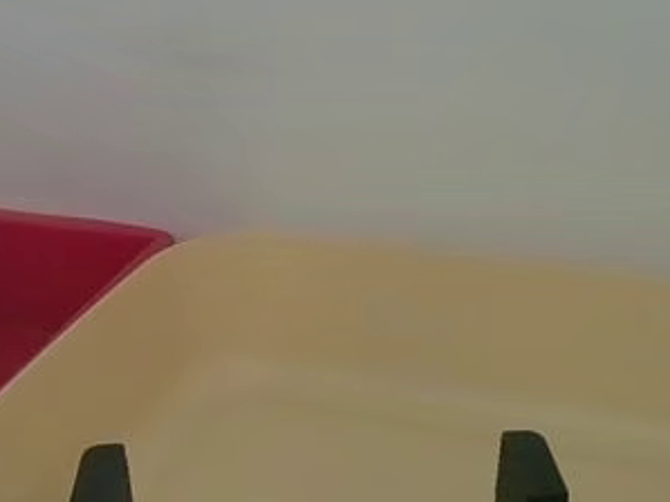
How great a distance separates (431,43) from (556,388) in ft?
0.555

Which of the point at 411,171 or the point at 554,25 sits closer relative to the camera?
the point at 554,25

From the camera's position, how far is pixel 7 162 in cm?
46.5

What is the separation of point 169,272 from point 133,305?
1.26 inches

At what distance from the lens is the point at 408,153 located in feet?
1.366

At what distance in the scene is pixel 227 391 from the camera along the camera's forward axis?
0.434 metres

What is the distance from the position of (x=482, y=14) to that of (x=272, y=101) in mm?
105

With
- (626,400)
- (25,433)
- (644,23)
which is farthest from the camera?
(626,400)

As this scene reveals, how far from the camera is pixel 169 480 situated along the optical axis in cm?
37.7

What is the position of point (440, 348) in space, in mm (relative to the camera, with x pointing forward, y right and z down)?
(427, 50, 47)

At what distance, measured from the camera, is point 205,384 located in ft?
1.421

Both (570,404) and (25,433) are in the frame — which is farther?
(570,404)

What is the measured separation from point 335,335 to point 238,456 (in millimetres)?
79

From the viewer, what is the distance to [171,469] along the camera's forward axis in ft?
1.260

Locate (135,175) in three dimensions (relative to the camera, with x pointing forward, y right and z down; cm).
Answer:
(45.3, -10.4, -3.9)

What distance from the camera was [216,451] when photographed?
0.395 meters

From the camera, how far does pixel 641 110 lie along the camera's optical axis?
0.383m

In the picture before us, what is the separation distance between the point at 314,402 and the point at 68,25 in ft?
0.726

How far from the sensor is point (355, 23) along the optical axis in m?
0.398

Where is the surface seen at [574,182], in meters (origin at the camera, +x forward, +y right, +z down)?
(0.403, 0.107, -0.030)

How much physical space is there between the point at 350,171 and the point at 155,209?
0.350 feet

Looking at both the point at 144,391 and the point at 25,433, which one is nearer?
the point at 25,433

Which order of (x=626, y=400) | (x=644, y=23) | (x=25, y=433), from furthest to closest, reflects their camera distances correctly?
(x=626, y=400) → (x=644, y=23) → (x=25, y=433)
